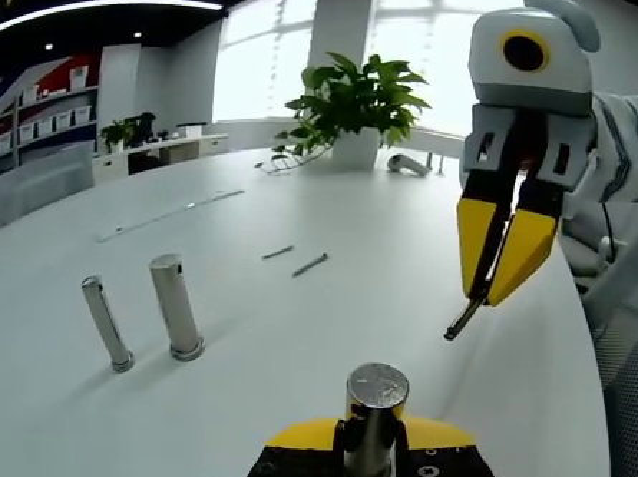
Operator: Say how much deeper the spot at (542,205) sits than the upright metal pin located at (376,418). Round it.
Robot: 3 cm
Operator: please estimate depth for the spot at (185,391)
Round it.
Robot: 15 cm
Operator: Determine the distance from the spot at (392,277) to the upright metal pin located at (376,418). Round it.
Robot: 21 cm
